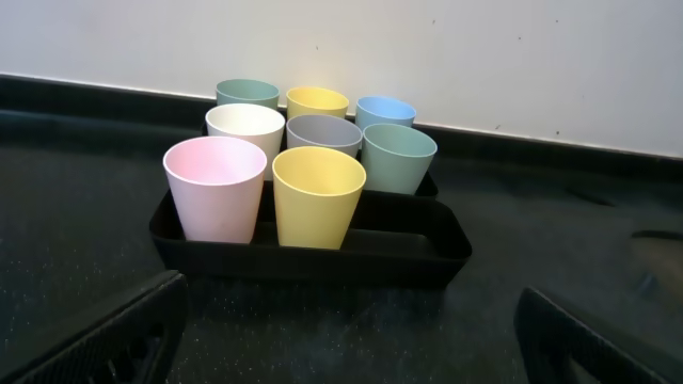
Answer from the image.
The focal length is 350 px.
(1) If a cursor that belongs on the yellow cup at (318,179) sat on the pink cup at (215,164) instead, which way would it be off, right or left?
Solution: left
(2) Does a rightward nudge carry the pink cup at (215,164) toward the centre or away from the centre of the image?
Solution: toward the centre
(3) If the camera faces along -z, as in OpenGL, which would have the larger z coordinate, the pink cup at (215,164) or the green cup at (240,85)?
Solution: the pink cup
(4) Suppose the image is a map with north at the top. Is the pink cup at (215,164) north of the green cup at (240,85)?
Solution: no
